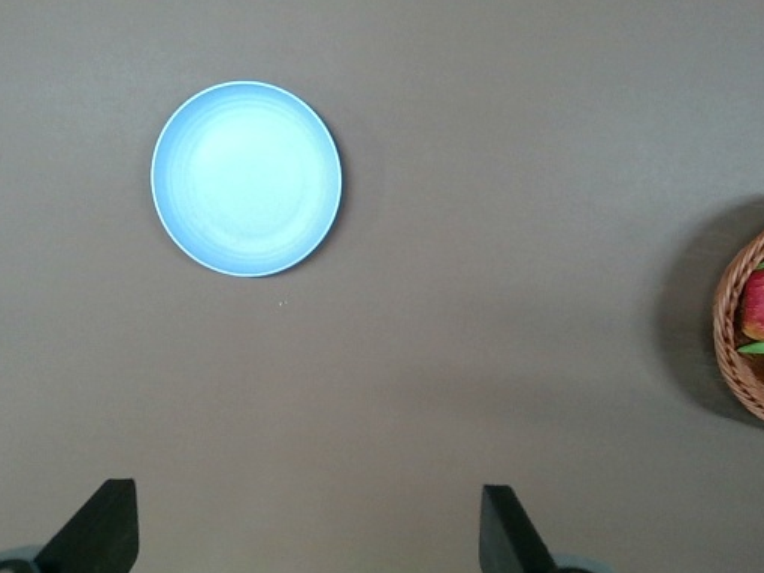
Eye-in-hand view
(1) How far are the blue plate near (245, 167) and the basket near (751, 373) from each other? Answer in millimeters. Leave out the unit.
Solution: 567
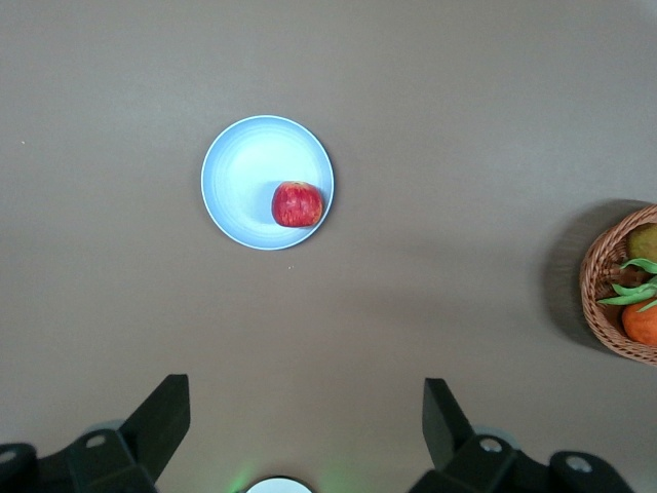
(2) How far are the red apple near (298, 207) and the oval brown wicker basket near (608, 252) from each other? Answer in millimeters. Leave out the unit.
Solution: 450
